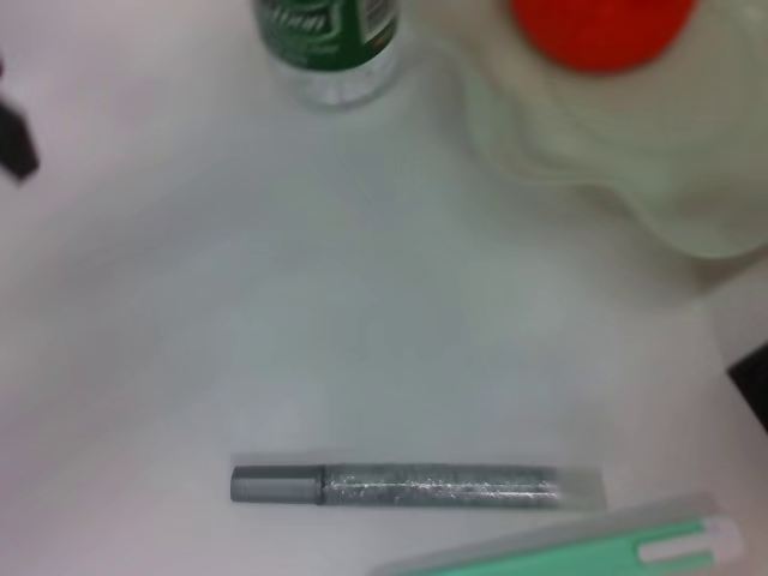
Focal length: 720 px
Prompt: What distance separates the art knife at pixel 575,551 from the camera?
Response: 0.249 meters or so.

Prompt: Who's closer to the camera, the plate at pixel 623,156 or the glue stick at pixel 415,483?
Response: The glue stick is closer.

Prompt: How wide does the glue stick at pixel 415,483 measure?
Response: Looks like 0.015 meters.

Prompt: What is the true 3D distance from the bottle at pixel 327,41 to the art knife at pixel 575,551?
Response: About 0.206 meters.

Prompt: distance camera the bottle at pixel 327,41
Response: Somewhere near 0.279 meters.

